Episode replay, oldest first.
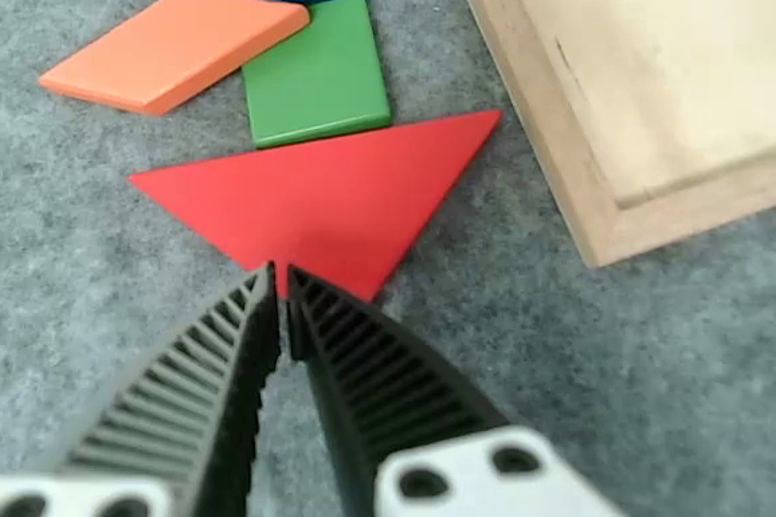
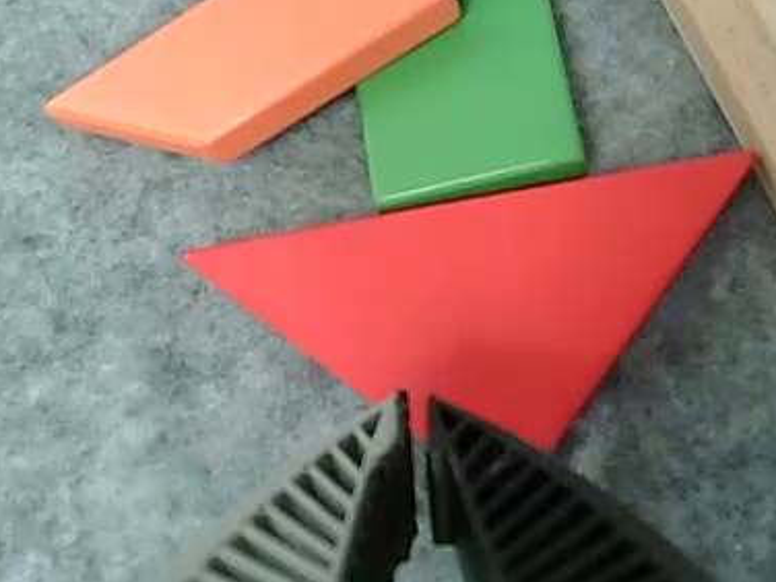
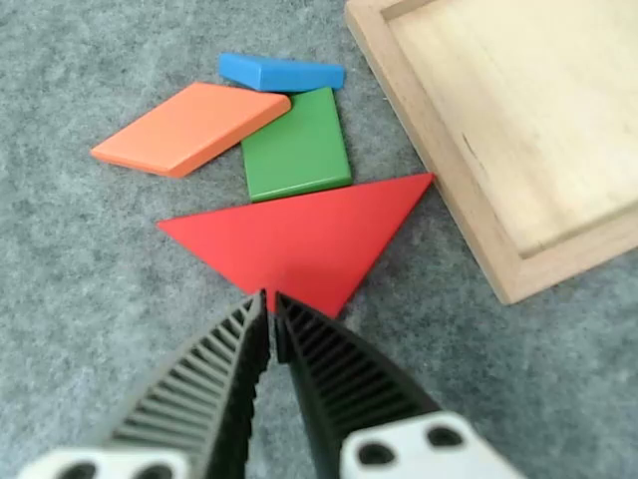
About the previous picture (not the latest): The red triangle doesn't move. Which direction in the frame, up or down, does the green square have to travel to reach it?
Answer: down
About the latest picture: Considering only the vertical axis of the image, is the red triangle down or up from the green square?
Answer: down
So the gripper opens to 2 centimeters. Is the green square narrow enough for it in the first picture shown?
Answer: no
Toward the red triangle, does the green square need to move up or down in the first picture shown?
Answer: down
